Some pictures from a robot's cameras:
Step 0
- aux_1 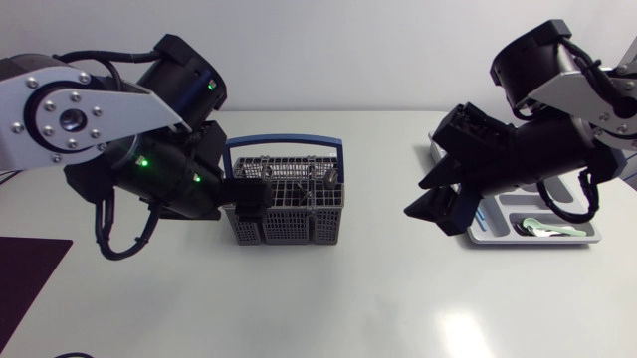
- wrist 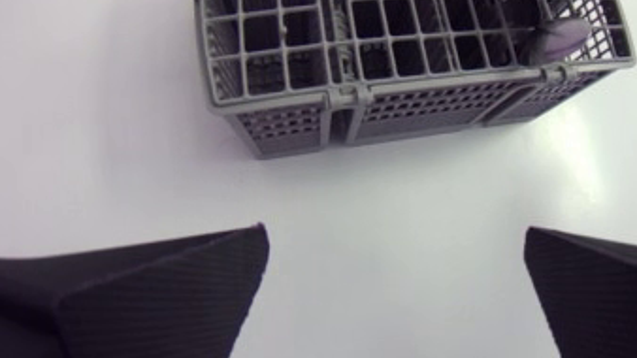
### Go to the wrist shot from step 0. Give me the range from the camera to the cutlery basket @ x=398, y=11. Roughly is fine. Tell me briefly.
Looks like 19 cm.

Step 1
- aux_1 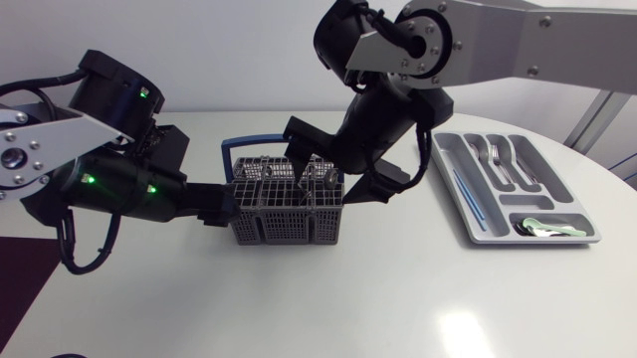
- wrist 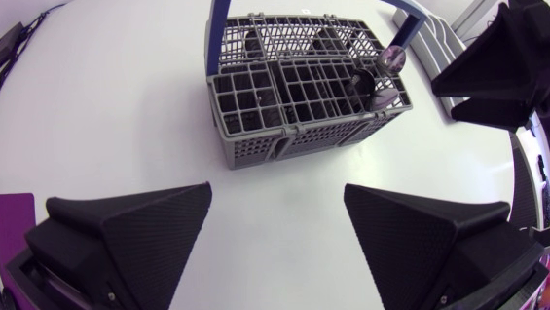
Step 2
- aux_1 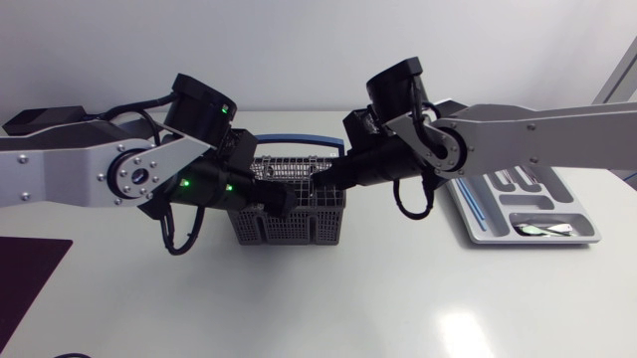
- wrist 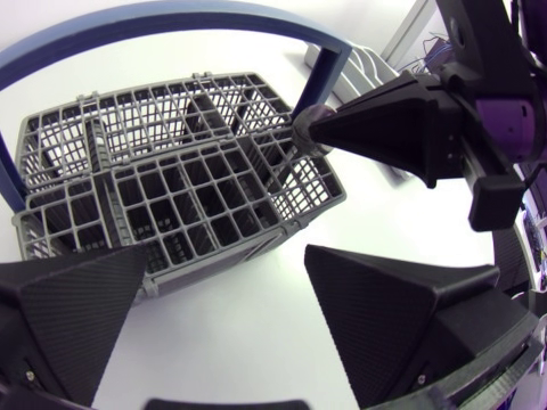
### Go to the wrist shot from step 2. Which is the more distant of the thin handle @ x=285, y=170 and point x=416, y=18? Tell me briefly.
Farther: point x=416, y=18

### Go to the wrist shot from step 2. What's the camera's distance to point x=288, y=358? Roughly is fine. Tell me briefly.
Approximately 24 cm.

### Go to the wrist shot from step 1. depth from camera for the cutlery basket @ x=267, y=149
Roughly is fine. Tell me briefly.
Roughly 23 cm from the viewpoint.

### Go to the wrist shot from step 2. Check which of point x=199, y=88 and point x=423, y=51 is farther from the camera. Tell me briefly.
Point x=423, y=51.

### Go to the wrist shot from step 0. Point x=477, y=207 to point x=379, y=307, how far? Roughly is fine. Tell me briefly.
Around 10 cm, point to point.

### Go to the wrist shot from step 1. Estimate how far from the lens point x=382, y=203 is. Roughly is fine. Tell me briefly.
Roughly 8 cm.

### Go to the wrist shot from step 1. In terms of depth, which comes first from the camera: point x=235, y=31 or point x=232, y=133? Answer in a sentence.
I'd say point x=232, y=133.

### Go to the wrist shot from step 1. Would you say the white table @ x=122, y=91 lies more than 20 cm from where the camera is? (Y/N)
Y.

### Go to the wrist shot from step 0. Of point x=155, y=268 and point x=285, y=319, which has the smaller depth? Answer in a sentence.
Point x=155, y=268 is the nearer one.

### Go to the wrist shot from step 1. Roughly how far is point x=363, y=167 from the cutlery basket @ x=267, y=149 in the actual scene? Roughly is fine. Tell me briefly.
About 17 cm, straight-line.

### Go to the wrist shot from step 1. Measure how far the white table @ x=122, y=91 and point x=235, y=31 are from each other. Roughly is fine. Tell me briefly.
About 22 cm.

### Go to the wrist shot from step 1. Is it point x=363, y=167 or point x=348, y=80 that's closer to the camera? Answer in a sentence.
Point x=348, y=80 is closer to the camera.

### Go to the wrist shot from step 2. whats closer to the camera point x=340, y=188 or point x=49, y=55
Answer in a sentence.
The nearer one is point x=49, y=55.

